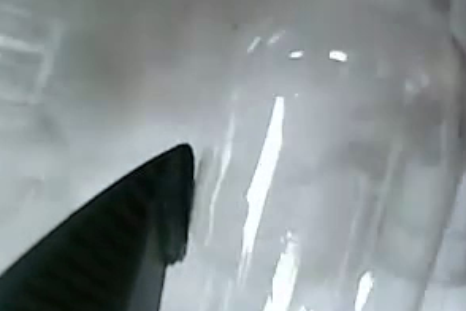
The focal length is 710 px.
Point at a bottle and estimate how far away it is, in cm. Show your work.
Location: (290, 305)
Endpoints: (213, 170), (439, 239)
Size in the image = √((439 - 213)² + (239 - 170)²) = 236 px
Real size ≈ 5.3 cm
Distance = focal length × real size / size in the image = 710 × 5.3 / 236 = 15.9 cm
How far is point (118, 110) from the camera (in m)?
0.147
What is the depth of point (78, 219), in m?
0.115
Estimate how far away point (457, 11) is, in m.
0.150
